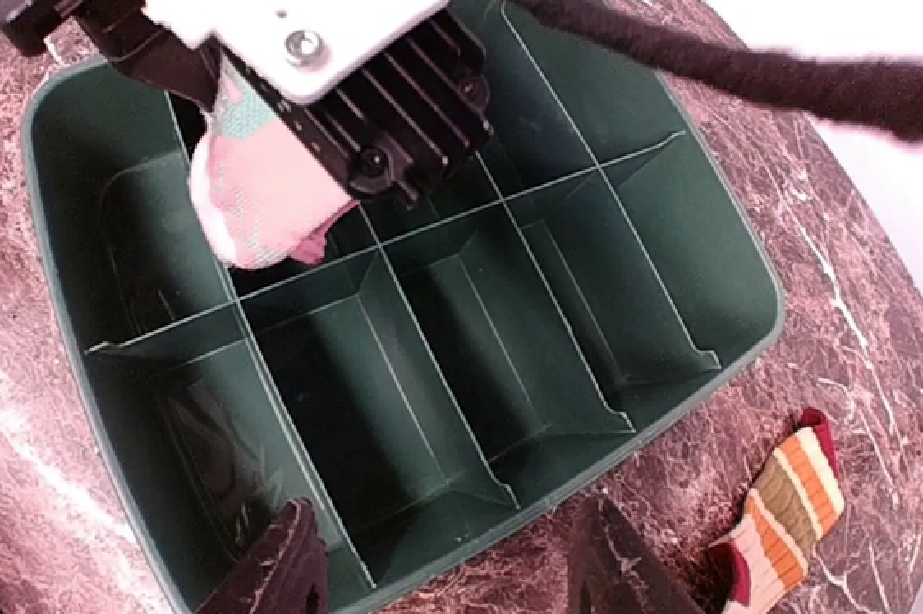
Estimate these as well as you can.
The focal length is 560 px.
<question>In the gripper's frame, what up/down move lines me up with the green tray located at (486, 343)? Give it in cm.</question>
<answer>down by 7.0</answer>
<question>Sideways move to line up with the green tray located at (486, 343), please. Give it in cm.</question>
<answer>right by 2.1</answer>
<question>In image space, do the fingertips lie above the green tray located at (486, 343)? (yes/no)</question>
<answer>no</answer>
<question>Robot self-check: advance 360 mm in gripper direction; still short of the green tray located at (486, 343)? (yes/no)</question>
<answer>no</answer>
